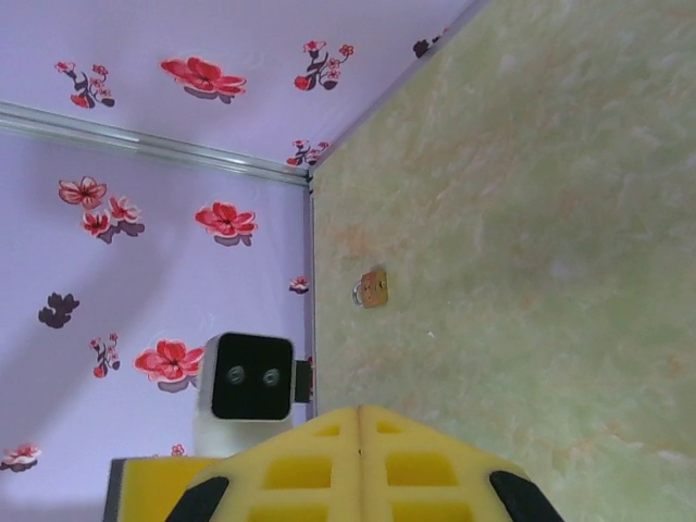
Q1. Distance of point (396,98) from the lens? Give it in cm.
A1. 59.8 centimetres.

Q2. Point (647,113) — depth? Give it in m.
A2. 0.305 metres.

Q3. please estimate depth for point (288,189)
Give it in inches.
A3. 35.5 inches.

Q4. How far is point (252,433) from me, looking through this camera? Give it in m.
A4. 0.202 metres.

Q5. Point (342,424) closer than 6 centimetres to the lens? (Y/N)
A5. N.

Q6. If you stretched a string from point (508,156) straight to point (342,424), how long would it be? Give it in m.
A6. 0.391 metres.

